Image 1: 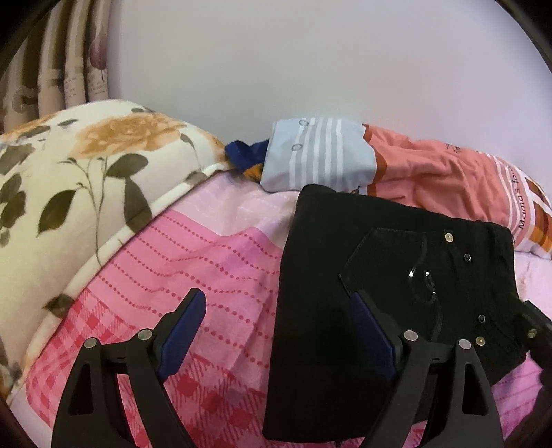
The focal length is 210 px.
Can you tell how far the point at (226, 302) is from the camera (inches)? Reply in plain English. Close to 6.3 inches.
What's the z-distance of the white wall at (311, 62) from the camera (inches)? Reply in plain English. It's about 12.2 inches away.
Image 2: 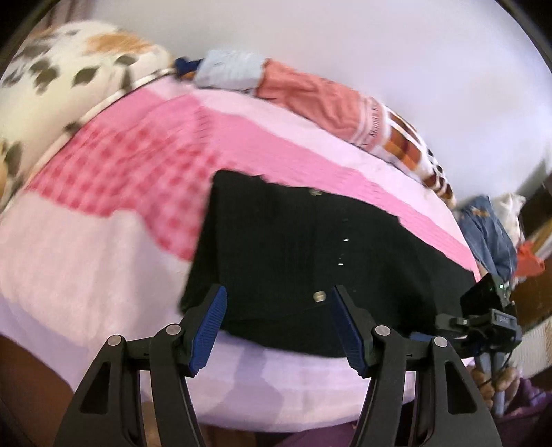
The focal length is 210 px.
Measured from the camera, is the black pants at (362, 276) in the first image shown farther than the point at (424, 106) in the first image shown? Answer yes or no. no
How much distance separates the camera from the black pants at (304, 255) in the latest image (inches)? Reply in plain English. I'd say 8.1 inches.
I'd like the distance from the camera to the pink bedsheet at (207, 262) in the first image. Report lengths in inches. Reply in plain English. Around 7.2 inches.
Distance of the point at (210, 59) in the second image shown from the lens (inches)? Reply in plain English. Close to 15.0 inches.
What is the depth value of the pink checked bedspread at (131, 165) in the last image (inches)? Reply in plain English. Around 7.8 inches.
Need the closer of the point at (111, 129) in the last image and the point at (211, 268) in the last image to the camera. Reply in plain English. The point at (211, 268) in the last image is in front.
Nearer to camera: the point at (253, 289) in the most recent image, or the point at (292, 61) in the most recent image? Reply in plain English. The point at (253, 289) in the most recent image, I think.
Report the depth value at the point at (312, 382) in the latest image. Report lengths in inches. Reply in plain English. Somewhere near 6.7 inches.
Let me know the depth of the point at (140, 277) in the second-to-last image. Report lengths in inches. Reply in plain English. Somewhere near 6.9 inches.
